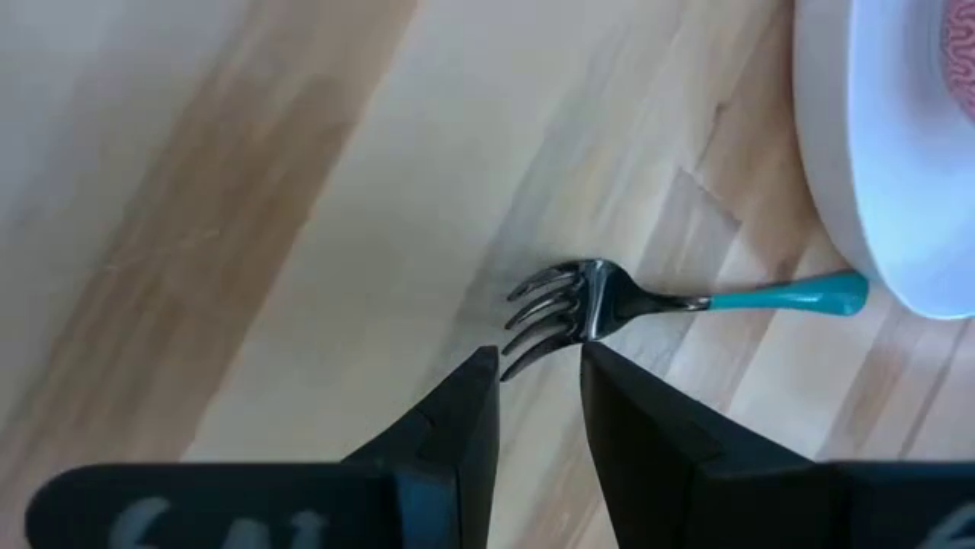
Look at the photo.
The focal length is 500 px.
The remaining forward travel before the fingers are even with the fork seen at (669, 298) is 54 millimetres.
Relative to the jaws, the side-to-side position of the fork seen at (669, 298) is 48 millimetres right.
